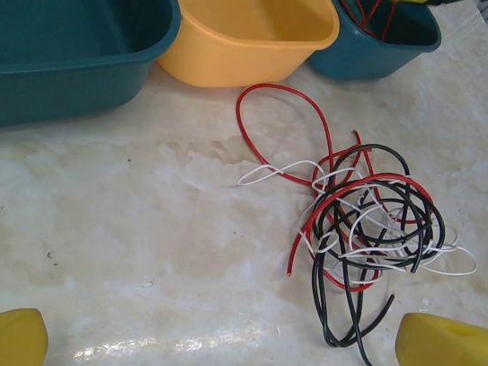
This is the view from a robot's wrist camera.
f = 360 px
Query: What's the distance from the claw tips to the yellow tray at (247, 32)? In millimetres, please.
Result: 316
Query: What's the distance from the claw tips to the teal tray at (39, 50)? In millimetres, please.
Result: 233
